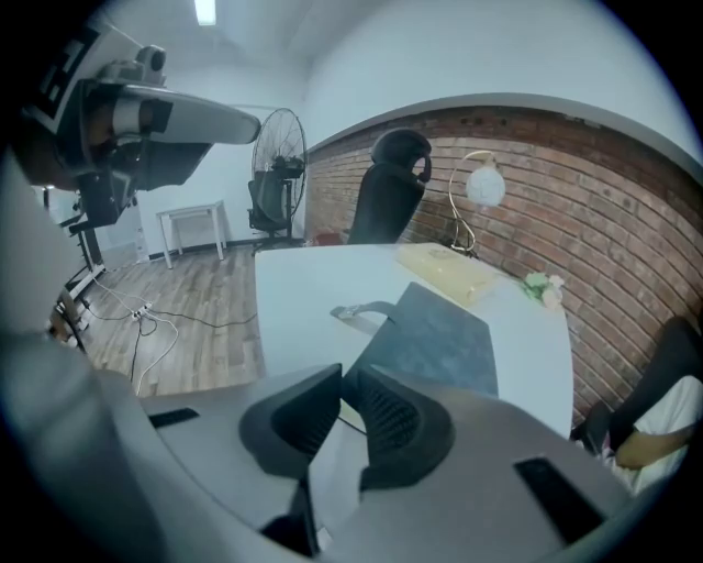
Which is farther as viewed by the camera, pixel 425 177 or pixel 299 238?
pixel 299 238

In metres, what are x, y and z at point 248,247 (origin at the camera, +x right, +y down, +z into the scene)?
(-1.624, -0.555, 2.286)

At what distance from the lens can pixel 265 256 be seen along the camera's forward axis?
1.209 ft

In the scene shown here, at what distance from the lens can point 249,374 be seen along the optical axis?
2.550 ft

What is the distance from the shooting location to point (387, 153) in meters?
0.470

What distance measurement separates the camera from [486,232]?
1.915ft

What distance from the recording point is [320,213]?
2043 mm

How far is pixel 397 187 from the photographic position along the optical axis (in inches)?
19.72

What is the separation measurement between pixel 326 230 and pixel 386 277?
175.2 centimetres

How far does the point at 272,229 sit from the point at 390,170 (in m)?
2.013

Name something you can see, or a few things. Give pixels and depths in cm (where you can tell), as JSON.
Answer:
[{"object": "notebook", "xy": [434, 337]}, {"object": "lamp", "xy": [479, 186], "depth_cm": 40.8}, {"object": "fan", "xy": [279, 165], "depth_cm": 95.8}]

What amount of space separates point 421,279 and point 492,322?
17.1 centimetres

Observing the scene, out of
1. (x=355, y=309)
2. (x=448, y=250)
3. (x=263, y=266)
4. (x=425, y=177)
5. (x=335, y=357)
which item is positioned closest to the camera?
(x=335, y=357)

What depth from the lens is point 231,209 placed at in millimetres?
2009

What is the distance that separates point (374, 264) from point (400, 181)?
1.063ft

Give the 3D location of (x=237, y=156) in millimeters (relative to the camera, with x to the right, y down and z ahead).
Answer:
(-1614, -1773, 1686)

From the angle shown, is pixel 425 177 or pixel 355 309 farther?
pixel 425 177

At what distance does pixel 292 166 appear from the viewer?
3.279 ft
